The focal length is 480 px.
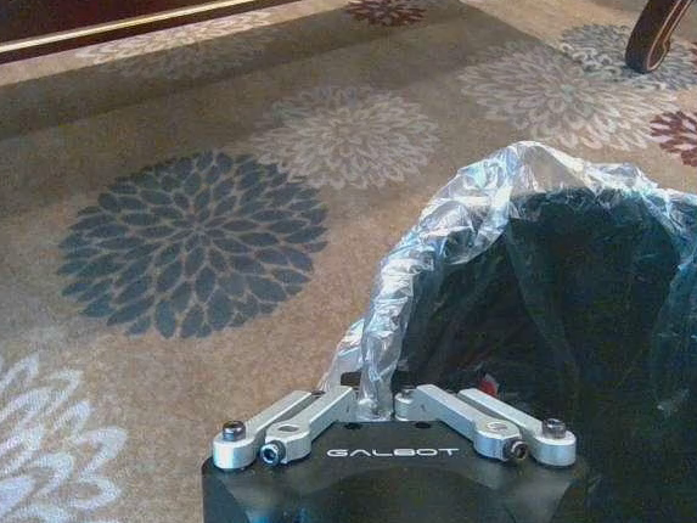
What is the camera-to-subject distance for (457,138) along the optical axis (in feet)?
2.89

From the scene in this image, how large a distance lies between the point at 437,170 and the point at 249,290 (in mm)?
385

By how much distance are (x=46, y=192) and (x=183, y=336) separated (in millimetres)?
378

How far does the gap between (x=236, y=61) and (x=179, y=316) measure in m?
0.68

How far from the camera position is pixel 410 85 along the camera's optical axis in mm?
1008

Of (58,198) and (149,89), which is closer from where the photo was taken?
(58,198)

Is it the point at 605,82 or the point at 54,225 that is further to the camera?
the point at 605,82

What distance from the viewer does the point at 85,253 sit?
670 millimetres

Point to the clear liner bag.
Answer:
(448,232)

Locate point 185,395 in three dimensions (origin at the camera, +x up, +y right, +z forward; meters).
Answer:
(-0.150, -0.182, 0.533)

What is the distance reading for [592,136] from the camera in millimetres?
900

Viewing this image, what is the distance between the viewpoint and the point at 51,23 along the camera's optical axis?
15.77 inches

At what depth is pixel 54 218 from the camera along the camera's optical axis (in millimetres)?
715

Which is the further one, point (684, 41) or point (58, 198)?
point (684, 41)

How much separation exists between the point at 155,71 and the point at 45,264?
1.807 feet

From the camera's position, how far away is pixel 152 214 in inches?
28.61

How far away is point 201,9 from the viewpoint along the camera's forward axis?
1.503 feet

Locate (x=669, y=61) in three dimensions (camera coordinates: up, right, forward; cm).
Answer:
(47.1, 75.5, 112.0)
